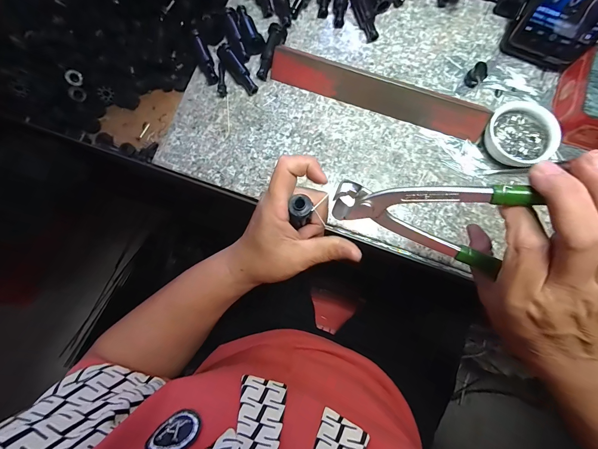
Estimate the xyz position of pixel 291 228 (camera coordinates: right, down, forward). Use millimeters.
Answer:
(-6, 3, 234)

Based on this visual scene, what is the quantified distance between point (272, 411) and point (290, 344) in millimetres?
136

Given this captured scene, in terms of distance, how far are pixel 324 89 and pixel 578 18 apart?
0.28m

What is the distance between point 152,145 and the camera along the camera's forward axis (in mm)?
378

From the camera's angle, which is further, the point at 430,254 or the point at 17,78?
the point at 17,78

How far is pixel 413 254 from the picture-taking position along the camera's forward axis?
0.33 meters

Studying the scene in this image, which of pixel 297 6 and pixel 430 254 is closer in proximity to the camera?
pixel 430 254

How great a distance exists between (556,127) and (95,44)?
0.56 meters

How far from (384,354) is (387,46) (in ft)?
1.49

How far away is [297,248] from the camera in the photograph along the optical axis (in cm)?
23.3

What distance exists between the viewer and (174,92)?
403 millimetres

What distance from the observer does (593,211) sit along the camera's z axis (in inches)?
5.80

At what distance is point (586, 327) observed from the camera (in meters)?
0.17

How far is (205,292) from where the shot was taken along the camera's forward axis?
0.27 m

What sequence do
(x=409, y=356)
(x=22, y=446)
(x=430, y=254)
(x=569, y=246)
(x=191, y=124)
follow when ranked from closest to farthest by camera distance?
(x=569, y=246), (x=22, y=446), (x=430, y=254), (x=191, y=124), (x=409, y=356)

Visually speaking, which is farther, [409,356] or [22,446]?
[409,356]

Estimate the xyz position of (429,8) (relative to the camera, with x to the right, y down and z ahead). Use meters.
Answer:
(0.174, -0.287, 0.387)

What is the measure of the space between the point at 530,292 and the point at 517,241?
32 millimetres

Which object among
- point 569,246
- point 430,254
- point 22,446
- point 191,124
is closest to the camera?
point 569,246

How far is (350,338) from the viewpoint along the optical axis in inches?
20.31

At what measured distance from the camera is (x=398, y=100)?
35.8 centimetres

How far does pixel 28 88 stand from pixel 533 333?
1.926 feet

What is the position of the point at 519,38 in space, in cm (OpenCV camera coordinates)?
(26.2, -22.0, 34.6)
